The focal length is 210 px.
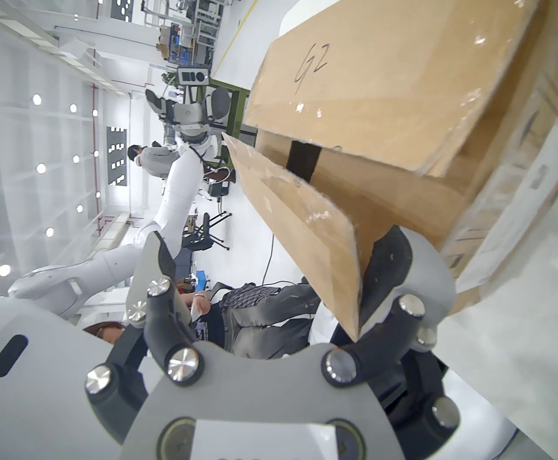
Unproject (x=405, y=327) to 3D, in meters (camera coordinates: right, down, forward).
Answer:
(0.043, 0.034, 0.065)

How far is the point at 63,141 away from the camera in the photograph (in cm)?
439.4

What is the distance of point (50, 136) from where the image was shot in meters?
4.028

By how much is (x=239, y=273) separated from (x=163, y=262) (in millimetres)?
2669

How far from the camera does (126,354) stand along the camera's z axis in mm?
71

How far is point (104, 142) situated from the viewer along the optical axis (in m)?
5.220

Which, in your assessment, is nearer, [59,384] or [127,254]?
[59,384]

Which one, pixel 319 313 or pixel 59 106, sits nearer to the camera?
pixel 319 313

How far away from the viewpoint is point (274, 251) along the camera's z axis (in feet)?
6.199

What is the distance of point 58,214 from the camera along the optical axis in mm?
4340

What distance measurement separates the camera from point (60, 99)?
4183 mm

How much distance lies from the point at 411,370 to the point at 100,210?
22.926 feet

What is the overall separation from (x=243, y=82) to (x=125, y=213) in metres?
4.690

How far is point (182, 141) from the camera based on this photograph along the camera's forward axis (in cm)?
49.3

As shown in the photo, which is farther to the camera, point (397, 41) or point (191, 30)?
point (191, 30)

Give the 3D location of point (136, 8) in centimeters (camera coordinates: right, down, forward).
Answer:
(-318.4, -511.5, 447.0)

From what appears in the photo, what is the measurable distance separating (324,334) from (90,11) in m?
7.497

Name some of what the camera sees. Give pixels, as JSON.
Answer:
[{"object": "dark slit", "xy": [304, 159]}]
